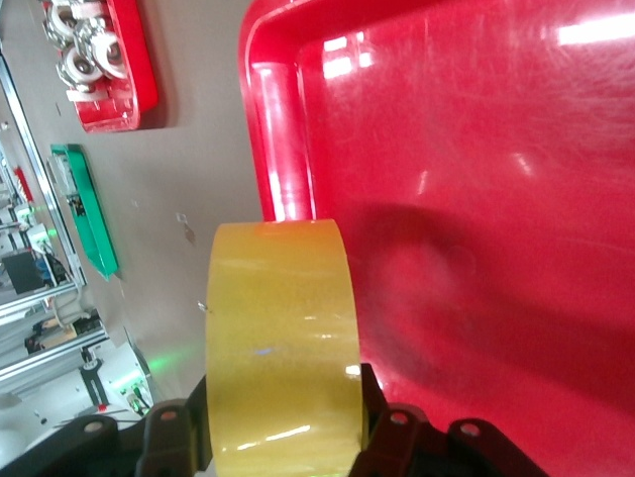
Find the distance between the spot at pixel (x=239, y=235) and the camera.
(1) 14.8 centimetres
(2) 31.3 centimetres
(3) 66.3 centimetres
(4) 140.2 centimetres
(1) 14.8 centimetres
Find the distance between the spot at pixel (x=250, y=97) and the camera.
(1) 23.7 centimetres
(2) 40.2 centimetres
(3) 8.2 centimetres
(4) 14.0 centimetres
(1) 23.7 centimetres
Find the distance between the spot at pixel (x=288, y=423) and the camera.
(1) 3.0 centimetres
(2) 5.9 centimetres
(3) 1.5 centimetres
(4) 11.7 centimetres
(4) 11.7 centimetres
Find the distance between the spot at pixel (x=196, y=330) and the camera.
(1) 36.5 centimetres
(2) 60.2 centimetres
(2) 60.2 centimetres
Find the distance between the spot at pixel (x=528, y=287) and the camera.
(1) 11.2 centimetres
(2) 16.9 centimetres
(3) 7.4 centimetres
(2) 16.9 centimetres
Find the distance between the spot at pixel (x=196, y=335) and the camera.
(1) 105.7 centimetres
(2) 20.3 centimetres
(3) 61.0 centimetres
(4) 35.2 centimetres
(3) 61.0 centimetres
